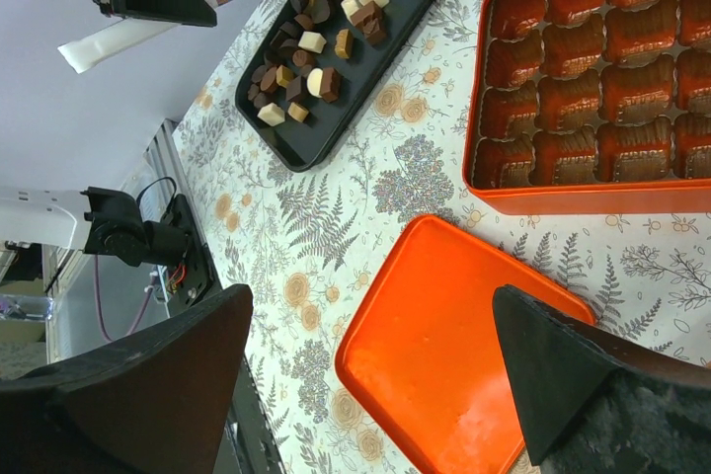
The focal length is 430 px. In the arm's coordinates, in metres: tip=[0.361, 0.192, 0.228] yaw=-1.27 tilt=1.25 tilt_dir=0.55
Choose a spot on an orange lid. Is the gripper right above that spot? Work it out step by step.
Orange lid: pixel (421, 370)
Spot straight below the gripper: (549, 334)
Gap right in the picture ≈ -0.112 m
Gap up in the picture ≈ -0.026 m
Picture right, in the arm's axes = (cos(yaw), sin(yaw)) = (cos(-1.27), sin(-1.27)) = (0.296, -0.955)
Picture up, in the arm's axes = (-sin(yaw), cos(yaw)) = (0.955, 0.296)
Move = gap right × picture right + gap up × picture up = -0.112 × (0.296, -0.955) + (-0.026) × (0.955, 0.296) = (-0.058, 0.099) m
Goal = tip + move = (0.361, 0.192) + (-0.058, 0.099) = (0.303, 0.291) m
Length of the move = √((-0.058)² + 0.099²) = 0.115 m
Lined up (within 0.02 m)? 0.115 ≥ 0.02, so no
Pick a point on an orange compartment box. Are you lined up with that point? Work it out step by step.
Orange compartment box: pixel (645, 68)
Spot straight below the gripper: (549, 334)
Gap right in the picture ≈ 0.093 m
Gap up in the picture ≈ 0.167 m
Picture right, in the arm's axes = (cos(yaw), sin(yaw)) = (cos(-1.27), sin(-1.27)) = (0.296, -0.955)
Picture up, in the arm's axes = (-sin(yaw), cos(yaw)) = (0.955, 0.296)
Move = gap right × picture right + gap up × picture up = 0.093 × (0.296, -0.955) + 0.167 × (0.955, 0.296) = (0.187, -0.039) m
Goal = tip + move = (0.361, 0.192) + (0.187, -0.039) = (0.548, 0.153) m
Length of the move = √(0.187² + (-0.039)²) = 0.191 m
Lined up (within 0.02 m)? 0.191 ≥ 0.02, so no
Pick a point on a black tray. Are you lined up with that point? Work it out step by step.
Black tray: pixel (301, 142)
Spot straight below the gripper: (549, 334)
Gap right in the picture ≈ -0.275 m
Gap up in the picture ≈ 0.253 m
Picture right, in the arm's axes = (cos(yaw), sin(yaw)) = (cos(-1.27), sin(-1.27)) = (0.296, -0.955)
Picture up, in the arm's axes = (-sin(yaw), cos(yaw)) = (0.955, 0.296)
Move = gap right × picture right + gap up × picture up = -0.275 × (0.296, -0.955) + 0.253 × (0.955, 0.296) = (0.160, 0.338) m
Goal = tip + move = (0.361, 0.192) + (0.160, 0.338) = (0.521, 0.530) m
Length of the move = √(0.160² + 0.338²) = 0.374 m
Lined up (within 0.02 m)? 0.374 ≥ 0.02, so no
